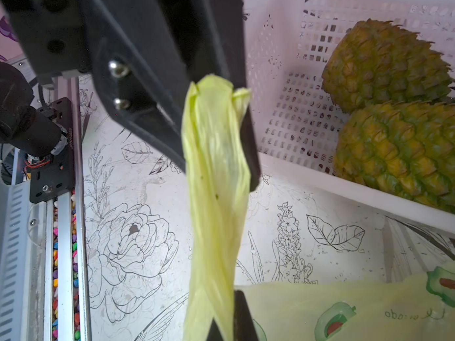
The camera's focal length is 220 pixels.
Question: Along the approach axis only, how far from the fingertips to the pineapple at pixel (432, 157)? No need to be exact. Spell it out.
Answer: Ten centimetres

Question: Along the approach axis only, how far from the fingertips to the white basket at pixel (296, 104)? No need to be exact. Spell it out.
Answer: Thirty centimetres

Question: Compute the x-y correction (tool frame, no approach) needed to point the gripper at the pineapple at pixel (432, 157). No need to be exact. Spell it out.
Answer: Sixteen centimetres to the right, then two centimetres up

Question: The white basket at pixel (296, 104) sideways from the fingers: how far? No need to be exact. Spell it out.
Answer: Ten centimetres to the right

